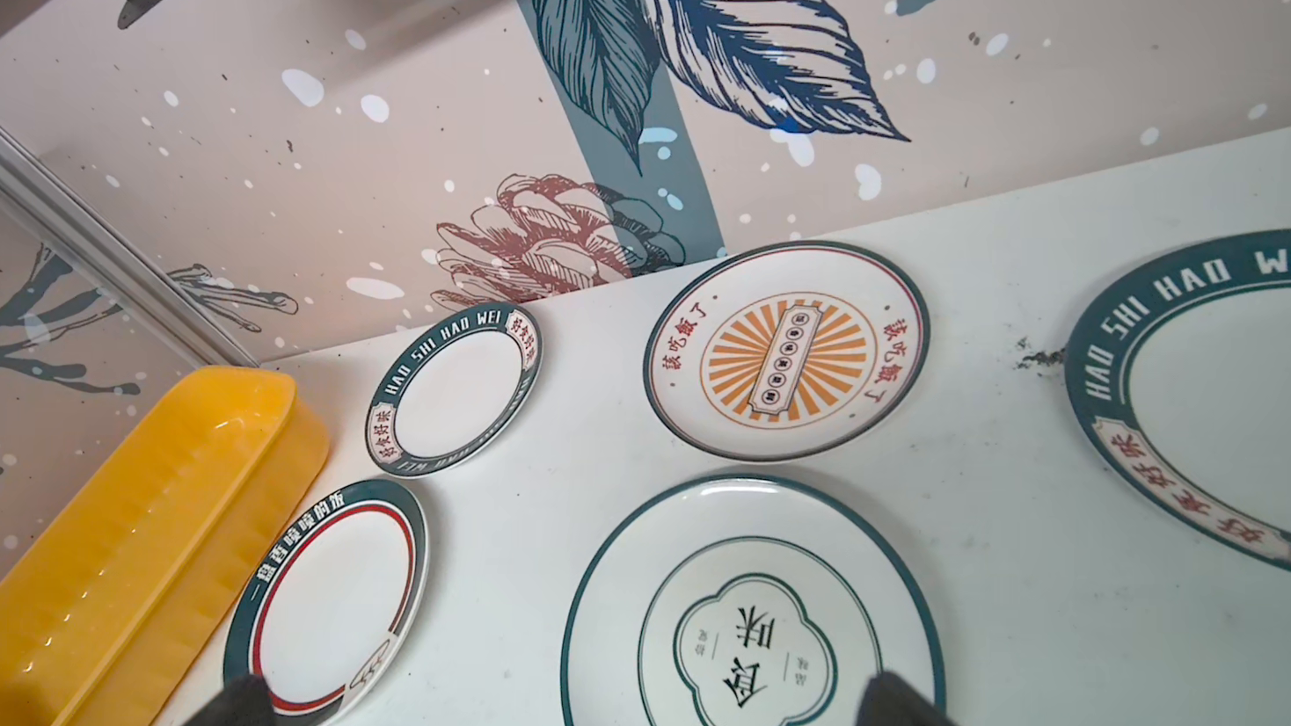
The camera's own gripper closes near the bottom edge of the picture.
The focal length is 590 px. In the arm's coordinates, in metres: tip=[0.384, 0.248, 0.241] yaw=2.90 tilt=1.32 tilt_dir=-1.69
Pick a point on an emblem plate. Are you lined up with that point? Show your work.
Emblem plate: pixel (753, 667)
Spot straight below the gripper: below the picture
Gap right in the picture ≈ -0.002 m
Gap up in the picture ≈ 0.084 m
Picture right, in the arm's axes = (cos(yaw), sin(yaw)) = (cos(2.90), sin(2.90)) = (-0.971, 0.239)
Picture up, in the arm's axes = (-sin(yaw), cos(yaw)) = (-0.239, -0.971)
Move = gap right × picture right + gap up × picture up = -0.002 × (-0.971, 0.239) + 0.084 × (-0.239, -0.971) = (-0.018, -0.082) m
Target = tip + move = (0.384, 0.248) + (-0.018, -0.082) = (0.366, 0.166) m
Length of the move = √((-0.018)² + (-0.082)²) = 0.084 m
Lined up (within 0.02 m)? 0.084 ≥ 0.02, so no
